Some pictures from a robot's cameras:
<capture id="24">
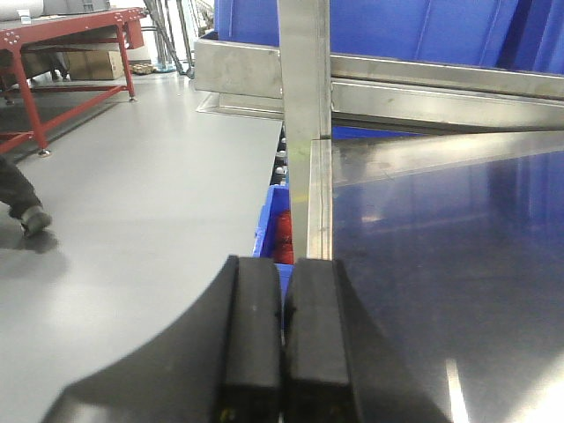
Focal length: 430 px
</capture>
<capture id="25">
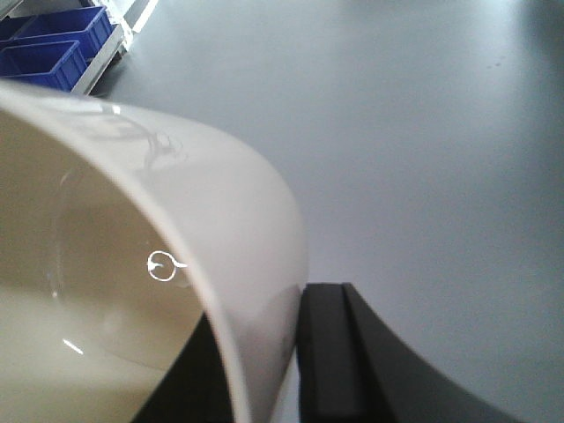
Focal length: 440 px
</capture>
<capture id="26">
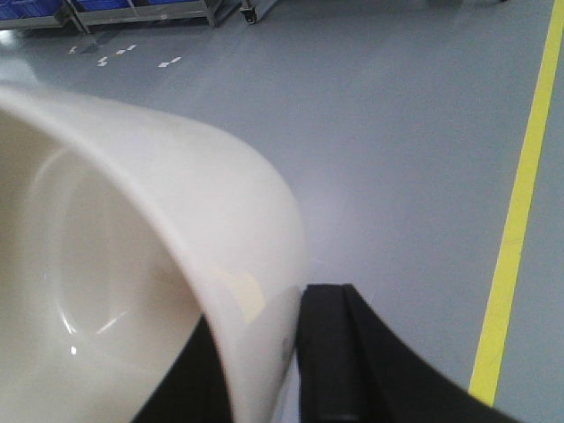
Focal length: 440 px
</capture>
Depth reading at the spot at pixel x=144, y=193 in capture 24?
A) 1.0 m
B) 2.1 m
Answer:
B
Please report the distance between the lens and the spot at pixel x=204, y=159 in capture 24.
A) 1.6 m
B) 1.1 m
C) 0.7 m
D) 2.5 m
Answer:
D
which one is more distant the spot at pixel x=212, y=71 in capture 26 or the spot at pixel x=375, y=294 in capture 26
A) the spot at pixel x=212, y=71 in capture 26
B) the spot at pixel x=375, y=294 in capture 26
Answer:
A
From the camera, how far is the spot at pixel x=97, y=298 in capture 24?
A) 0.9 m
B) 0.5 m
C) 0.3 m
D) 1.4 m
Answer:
D
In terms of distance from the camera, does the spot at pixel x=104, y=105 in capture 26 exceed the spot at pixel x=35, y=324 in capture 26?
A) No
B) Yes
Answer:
A
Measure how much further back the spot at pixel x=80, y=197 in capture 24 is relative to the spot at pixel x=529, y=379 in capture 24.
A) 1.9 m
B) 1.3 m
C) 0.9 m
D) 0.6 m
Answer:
A
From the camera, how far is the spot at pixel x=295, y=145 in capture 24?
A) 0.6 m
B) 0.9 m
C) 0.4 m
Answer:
A
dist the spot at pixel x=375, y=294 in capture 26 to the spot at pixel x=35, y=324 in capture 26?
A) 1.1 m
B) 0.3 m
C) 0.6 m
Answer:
A
